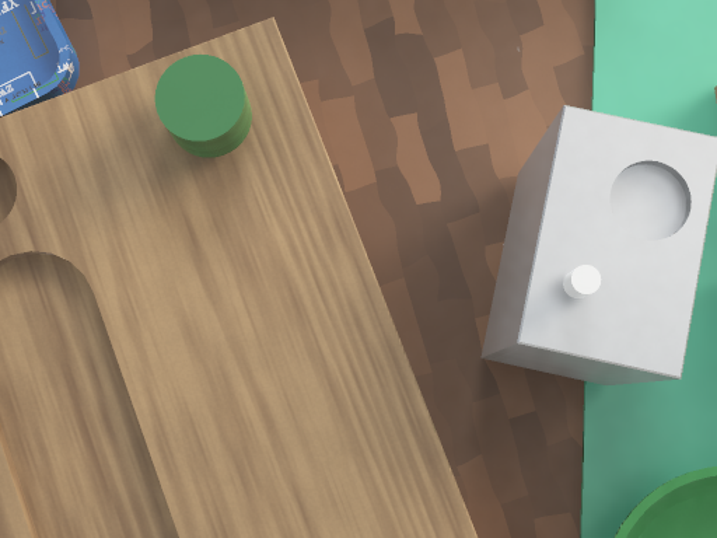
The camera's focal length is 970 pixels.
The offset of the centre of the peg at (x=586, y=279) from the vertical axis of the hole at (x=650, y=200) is 1.1 in.
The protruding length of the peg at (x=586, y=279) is 0.4 in.
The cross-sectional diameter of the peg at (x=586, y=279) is 0.3 in.
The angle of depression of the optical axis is 82 degrees.
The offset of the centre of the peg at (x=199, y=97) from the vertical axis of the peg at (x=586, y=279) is 4.4 in.
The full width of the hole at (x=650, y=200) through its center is 0.8 in.
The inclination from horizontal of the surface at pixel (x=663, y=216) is 0 degrees.
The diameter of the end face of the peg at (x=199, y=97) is 1.0 in.
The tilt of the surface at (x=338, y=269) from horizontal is 0 degrees.
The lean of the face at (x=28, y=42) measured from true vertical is 90 degrees.
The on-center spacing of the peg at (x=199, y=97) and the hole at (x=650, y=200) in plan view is 4.8 in.
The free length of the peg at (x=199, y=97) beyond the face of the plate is 0.7 in.
